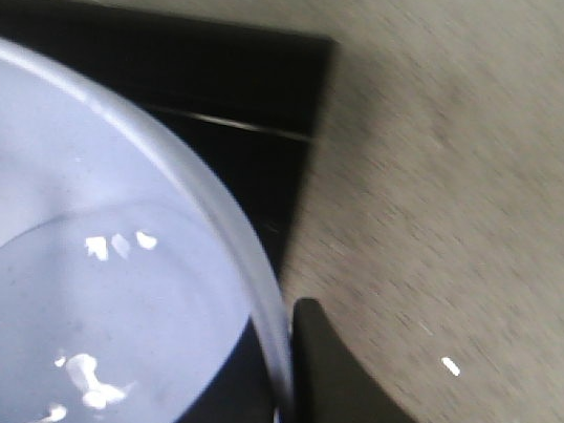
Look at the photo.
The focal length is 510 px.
how far is the spot at (x=103, y=414) from the spot at (x=42, y=12) in real life
34.5 cm.
what depth is the spot at (x=298, y=269) at
30.9 cm.
Say the depth of the spot at (x=103, y=414).
14.7 cm.
What depth would a depth sensor at the camera report for the spot at (x=250, y=160)?
33.1 cm.
I'd like the distance from the camera to the spot at (x=390, y=150).
31.2 cm.
Distance of the spot at (x=464, y=186) relative to the spot at (x=390, y=150)?
4.8 cm.
How far off is the spot at (x=240, y=280) from whoever took this picture?
11.6 cm.
The spot at (x=464, y=186) and the spot at (x=42, y=12): how much farther off is the second one?
9.3 cm.
